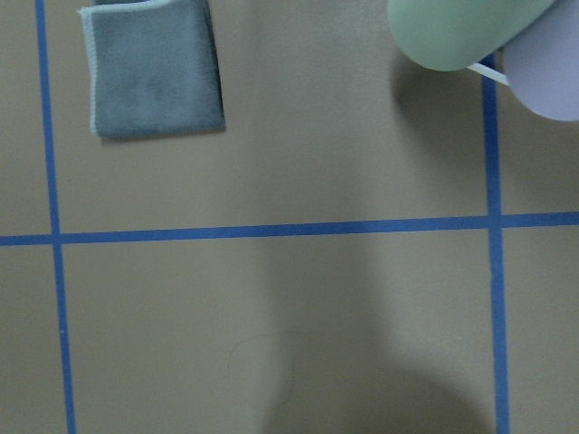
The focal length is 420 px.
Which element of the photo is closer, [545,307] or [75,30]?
[545,307]

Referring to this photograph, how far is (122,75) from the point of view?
1.236 feet

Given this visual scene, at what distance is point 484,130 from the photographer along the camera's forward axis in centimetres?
32.4

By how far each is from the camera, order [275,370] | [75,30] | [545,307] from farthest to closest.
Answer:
[75,30]
[275,370]
[545,307]

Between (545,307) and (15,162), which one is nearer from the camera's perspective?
(545,307)

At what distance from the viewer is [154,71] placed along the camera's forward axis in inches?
14.61

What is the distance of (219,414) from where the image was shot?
0.39 meters

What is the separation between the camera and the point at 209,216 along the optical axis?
1.239 feet

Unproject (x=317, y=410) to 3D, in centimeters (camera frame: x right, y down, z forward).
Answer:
(2.3, 17.0, 36.5)

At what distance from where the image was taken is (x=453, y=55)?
0.825 feet

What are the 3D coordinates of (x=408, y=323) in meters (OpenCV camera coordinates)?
(0.097, 0.088, 0.344)

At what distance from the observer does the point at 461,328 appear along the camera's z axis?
0.34 meters

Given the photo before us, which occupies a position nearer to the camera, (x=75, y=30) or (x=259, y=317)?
(x=259, y=317)

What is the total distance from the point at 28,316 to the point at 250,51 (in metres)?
0.34

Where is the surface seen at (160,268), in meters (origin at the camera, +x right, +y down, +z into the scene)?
(-0.122, 0.050, 0.392)

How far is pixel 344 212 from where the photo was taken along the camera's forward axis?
0.35 meters

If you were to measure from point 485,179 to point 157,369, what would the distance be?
33.6 centimetres

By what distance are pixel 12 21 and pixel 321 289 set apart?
0.40m

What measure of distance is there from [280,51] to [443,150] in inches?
6.22

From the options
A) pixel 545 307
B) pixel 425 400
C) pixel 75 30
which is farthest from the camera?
pixel 75 30

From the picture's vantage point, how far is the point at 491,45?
0.788ft

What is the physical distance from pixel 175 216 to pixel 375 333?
0.20 metres

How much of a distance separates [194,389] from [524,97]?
357 millimetres
